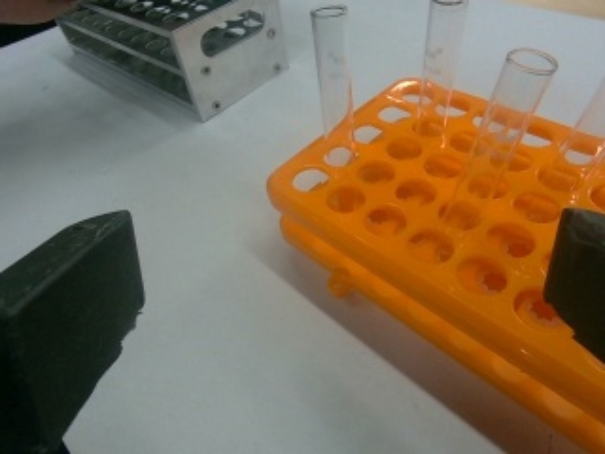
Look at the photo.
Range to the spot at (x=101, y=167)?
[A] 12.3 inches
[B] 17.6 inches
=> A
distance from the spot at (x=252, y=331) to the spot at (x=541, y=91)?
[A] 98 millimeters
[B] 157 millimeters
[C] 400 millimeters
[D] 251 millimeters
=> B
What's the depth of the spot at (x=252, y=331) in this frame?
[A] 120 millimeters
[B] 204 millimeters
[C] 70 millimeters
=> B
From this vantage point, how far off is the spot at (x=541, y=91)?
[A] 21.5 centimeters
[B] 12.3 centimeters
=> B
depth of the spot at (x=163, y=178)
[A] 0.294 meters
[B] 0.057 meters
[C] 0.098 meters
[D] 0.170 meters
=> A
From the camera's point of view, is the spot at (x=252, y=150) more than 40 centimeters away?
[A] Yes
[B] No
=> B
